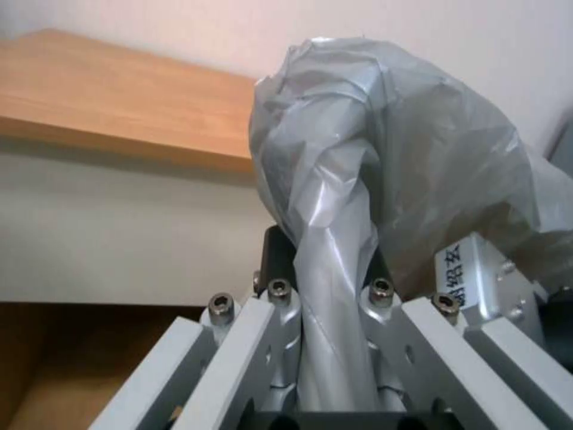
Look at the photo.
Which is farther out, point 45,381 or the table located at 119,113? point 45,381
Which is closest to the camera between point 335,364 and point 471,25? point 335,364
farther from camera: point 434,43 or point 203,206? point 434,43
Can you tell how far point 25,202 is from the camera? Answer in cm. 25.5
